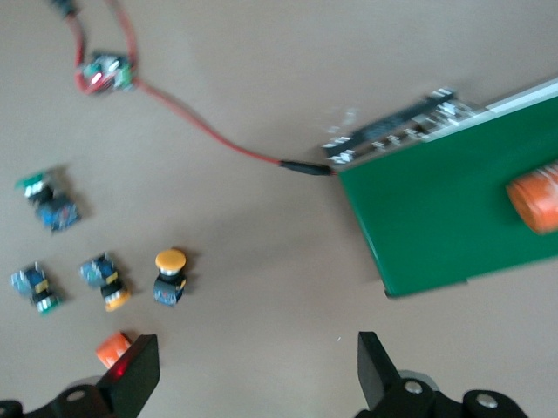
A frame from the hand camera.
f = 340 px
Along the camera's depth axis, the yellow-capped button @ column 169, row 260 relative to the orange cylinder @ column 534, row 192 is farther.
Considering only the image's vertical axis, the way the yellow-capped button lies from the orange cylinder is down.
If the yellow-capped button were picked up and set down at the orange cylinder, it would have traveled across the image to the right.
